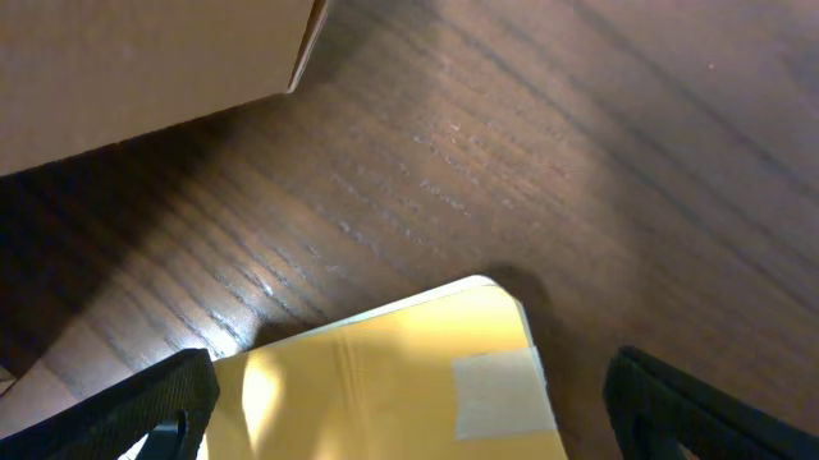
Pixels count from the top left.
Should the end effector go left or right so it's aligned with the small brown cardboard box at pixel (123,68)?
left

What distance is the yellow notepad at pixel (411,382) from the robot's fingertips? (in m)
0.007 meters

